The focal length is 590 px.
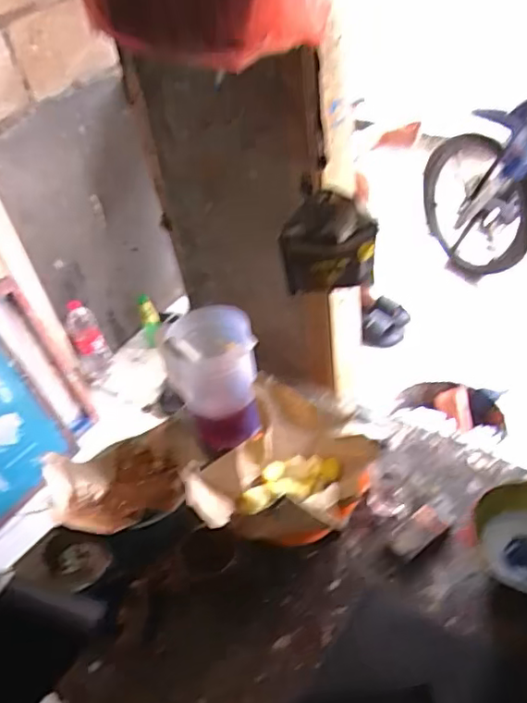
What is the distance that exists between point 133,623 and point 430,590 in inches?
16.67

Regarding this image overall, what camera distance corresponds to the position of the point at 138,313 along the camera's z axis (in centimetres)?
256.7

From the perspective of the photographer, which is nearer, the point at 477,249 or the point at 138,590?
the point at 138,590

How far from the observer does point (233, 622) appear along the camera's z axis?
793 millimetres

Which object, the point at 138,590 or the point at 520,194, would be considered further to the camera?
the point at 520,194

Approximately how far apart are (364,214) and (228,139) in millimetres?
286

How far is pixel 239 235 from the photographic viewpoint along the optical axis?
114.1cm

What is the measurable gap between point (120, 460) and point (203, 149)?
0.542 m

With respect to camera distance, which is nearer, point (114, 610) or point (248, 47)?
point (248, 47)

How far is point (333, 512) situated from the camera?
82.5cm

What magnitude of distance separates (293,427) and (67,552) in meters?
0.414

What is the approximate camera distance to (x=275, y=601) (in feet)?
2.668

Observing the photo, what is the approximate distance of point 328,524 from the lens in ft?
2.666

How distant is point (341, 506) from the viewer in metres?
0.861

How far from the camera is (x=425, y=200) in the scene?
274.6 centimetres

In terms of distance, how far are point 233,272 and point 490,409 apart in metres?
0.790

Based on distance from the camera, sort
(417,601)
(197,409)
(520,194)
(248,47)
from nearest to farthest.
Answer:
(248,47)
(417,601)
(197,409)
(520,194)

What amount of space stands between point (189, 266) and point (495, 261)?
171.2 centimetres

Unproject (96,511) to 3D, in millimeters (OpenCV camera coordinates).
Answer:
(-272, 273, 963)

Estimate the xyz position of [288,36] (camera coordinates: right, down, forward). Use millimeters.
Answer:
(28, -287, 609)

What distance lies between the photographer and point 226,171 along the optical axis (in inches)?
41.96

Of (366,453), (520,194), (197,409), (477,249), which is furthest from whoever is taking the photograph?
(477,249)

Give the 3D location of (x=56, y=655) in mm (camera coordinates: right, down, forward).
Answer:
(-201, 303, 554)
